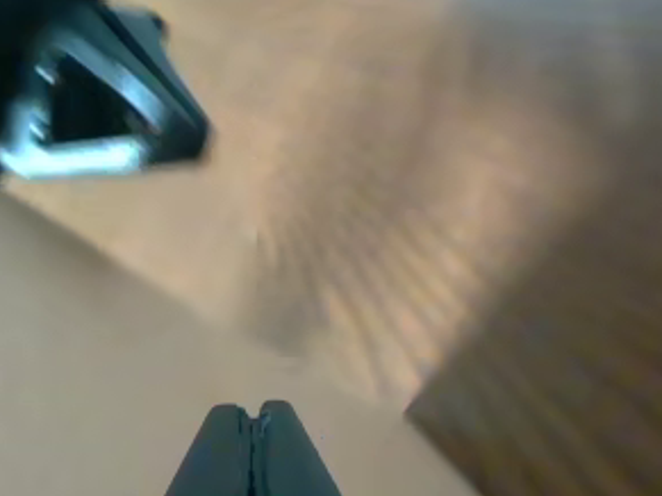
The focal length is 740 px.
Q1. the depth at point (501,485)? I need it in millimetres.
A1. Roughly 255 mm.

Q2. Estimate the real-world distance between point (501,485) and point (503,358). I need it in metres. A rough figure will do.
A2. 0.04 m

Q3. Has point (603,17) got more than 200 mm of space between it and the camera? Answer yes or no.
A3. yes

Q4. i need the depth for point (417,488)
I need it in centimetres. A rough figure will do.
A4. 24 cm or so.

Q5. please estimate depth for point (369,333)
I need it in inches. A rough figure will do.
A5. It's roughly 14 in from the lens.

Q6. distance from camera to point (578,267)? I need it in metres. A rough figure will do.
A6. The camera is 0.26 m from point (578,267).

